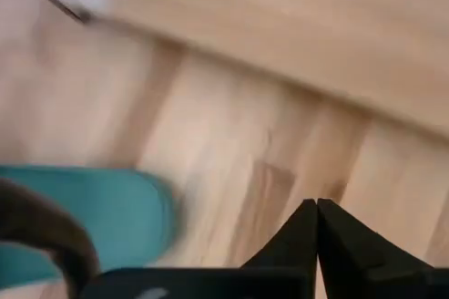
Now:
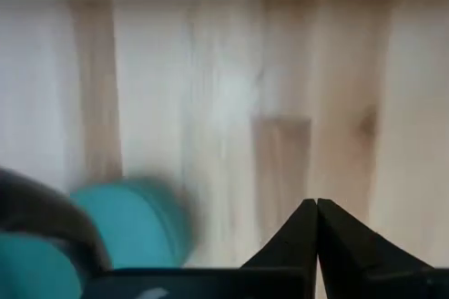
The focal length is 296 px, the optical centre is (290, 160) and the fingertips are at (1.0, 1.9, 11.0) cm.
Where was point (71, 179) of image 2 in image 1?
[93, 159]
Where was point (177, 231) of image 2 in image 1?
[169, 226]
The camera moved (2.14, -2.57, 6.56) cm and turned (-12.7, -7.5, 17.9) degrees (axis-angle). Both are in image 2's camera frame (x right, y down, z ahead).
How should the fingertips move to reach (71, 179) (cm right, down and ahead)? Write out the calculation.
Same point in image 1: (93, 159)
Lens distortion: small
Without the rotation = (93, 159) rotated by (12.7, 7.5, -17.9) degrees = (142, 147)
Parallax in x = 142 - 71 = 71 px
Pixels from centre = 142 - 290 = -148 px
Depth = (focal length * move right - pixels from centre * move ahead) / parallax = (296 * 2.14 - (-148) * 6.56) / 71 = (633.44 - (-970.88)) / 71 = 1604.32 / 71 = 22.6 cm
Right of the camera: about -17.0 cm
Down from the camera: about 1.4 cm
Offset = (right, down, depth) - fingertips = (-17.0, 1.4, 22.6) - (1.0, 1.9, 11.0) = (-18.0, -0.5, 11.6) cm
Between the fingers? no
